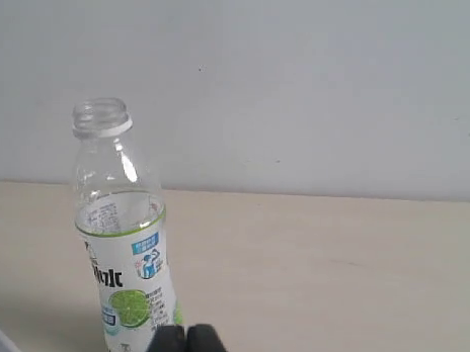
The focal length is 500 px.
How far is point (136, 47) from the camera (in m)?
0.619
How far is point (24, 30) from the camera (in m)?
0.653
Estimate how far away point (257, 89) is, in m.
0.607
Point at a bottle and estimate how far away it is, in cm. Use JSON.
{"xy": [125, 254], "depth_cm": 37.7}
